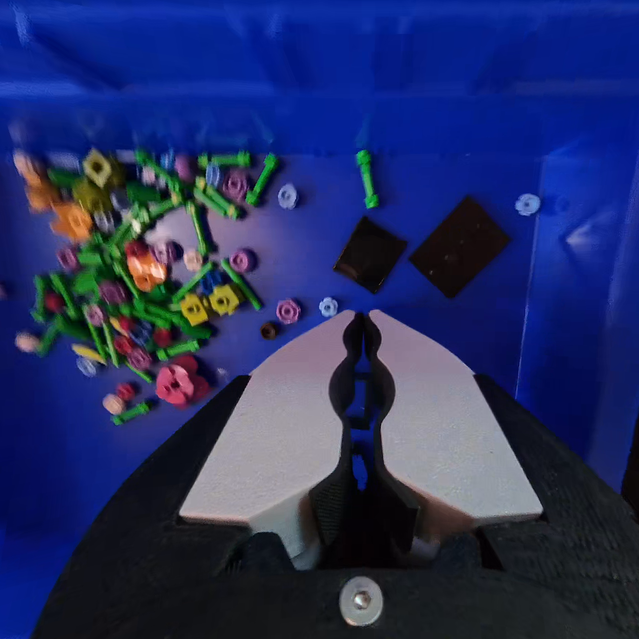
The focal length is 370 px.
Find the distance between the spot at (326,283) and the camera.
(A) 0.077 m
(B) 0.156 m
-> B
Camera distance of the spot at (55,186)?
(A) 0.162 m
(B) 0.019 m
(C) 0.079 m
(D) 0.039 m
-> A
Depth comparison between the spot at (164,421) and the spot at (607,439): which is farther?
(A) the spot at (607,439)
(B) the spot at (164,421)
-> B
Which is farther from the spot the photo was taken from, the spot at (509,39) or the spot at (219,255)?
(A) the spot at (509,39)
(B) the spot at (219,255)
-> B
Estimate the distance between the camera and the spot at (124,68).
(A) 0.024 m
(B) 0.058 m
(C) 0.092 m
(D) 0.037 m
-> C
